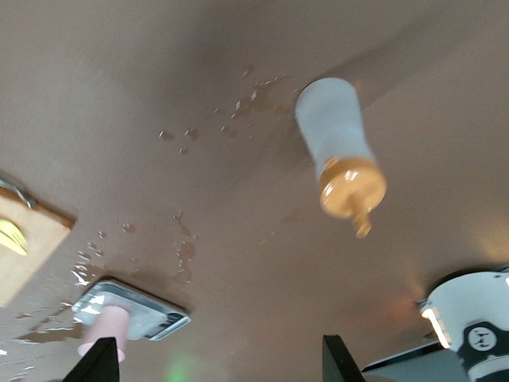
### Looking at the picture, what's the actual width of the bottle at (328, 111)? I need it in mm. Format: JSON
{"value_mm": 49}

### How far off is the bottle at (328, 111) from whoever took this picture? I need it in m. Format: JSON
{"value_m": 0.339}

